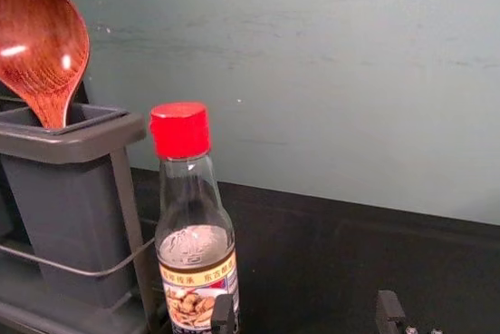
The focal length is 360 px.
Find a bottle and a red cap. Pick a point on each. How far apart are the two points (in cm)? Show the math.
Bottle: at (194, 234), depth ≈ 20.3 cm
Red cap: at (179, 125), depth ≈ 18.5 cm
Gap in the image plane ≈ 6.0 cm
Depth gap = 20.3 - 18.5 = 1.8 cm
Total distance = sqrt(gap in the image plane^2 + depth gap^2) = sqrt(6.0^2 + 1.8^2) = 6.3 cm
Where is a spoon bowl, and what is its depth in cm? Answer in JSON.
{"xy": [41, 48], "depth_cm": 22.0}
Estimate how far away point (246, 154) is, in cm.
81.7
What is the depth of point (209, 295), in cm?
21.3
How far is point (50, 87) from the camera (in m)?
0.22
